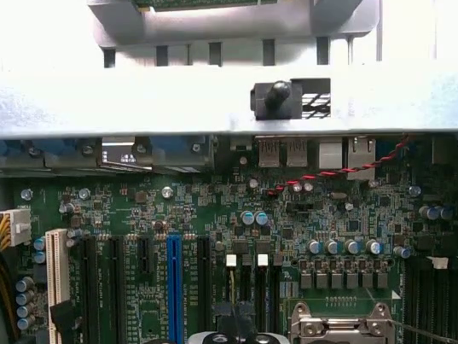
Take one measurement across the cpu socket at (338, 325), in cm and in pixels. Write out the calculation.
Actual size ≈ 7.3 cm
Endpoints: (291, 320), (394, 333)
Apparent size = √((394 − 291)² + (333 − 320)²) = 104 px
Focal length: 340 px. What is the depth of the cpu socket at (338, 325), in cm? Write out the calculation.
Depth = focal length × actual size ÷ apparent size = 340 × 7.3 ÷ 104 = 23.9 cm
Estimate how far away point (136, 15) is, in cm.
22.2
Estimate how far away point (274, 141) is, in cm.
20.9
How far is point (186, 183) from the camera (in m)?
0.23
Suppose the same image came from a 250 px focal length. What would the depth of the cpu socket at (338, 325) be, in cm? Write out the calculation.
Depth = focal length × actual size ÷ apparent size = 250 × 7.3 ÷ 104 = 17.5 cm
